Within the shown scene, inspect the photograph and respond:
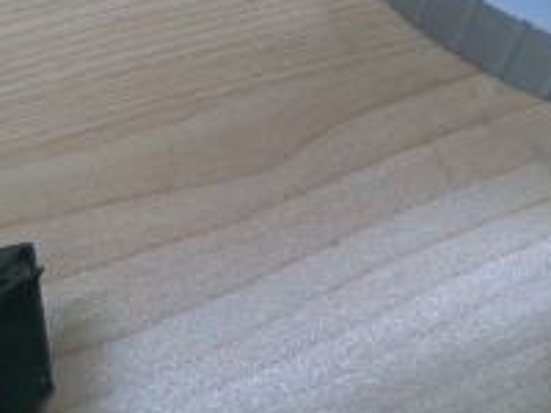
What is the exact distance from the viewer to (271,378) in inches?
4.91

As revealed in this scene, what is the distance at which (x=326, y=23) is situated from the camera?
17.3cm

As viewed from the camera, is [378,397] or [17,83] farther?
[17,83]

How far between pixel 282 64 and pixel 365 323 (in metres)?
0.075

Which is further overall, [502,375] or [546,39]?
[546,39]

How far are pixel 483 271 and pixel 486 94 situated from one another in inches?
2.04

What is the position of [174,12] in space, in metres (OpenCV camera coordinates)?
(-0.029, -0.056, 0.174)

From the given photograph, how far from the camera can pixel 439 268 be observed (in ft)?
0.451

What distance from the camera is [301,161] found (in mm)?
151

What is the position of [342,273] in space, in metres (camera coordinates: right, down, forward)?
(0.015, 0.016, 0.136)

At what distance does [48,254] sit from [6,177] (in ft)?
0.080

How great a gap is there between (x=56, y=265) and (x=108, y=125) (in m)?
0.040

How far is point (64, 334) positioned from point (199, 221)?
3.9 centimetres

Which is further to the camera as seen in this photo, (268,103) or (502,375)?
(268,103)

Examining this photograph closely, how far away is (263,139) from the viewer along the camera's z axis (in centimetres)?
15.4

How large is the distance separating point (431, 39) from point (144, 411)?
0.124m

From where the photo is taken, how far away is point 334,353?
0.127 metres

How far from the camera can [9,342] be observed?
8.2cm

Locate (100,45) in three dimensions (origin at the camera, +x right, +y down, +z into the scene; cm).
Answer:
(-4.9, -4.5, 16.8)

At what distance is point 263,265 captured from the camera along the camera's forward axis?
137 millimetres

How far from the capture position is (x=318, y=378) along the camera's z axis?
0.125m
